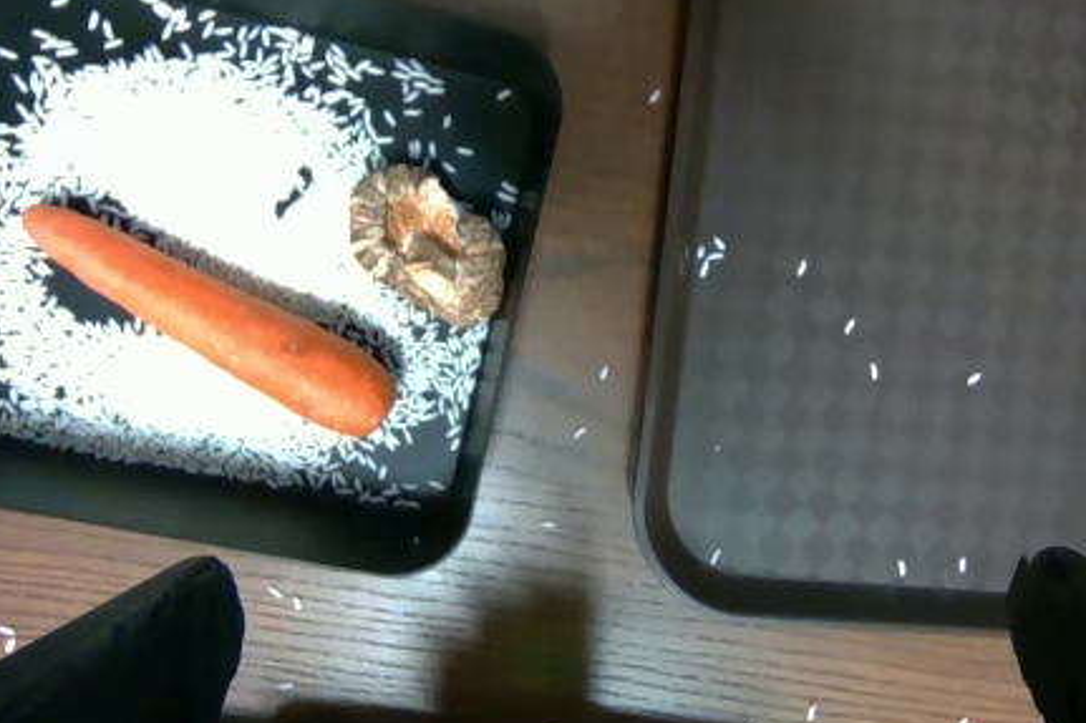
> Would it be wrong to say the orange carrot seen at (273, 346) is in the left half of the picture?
no
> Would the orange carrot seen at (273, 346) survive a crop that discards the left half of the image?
no
